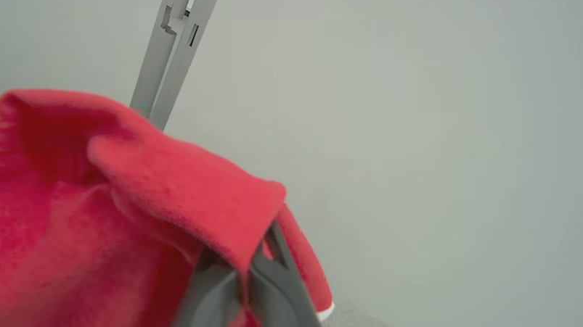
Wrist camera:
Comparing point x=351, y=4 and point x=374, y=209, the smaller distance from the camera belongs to point x=351, y=4.
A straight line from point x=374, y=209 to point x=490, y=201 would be 18.8 centimetres long.
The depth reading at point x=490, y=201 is 66.5 centimetres.
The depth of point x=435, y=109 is 60.3 centimetres.
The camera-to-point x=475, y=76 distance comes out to 58.0 centimetres.
